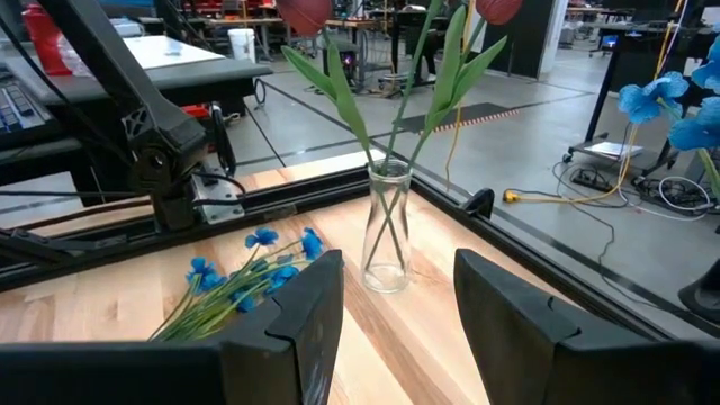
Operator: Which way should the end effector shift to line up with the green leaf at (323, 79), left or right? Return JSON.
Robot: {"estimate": "left"}
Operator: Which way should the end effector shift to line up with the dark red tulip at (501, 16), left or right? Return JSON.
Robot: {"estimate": "right"}
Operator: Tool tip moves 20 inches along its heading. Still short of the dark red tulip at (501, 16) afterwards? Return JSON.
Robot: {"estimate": false}
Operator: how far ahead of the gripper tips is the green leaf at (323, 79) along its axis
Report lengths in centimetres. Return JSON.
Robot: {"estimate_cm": 24.2}
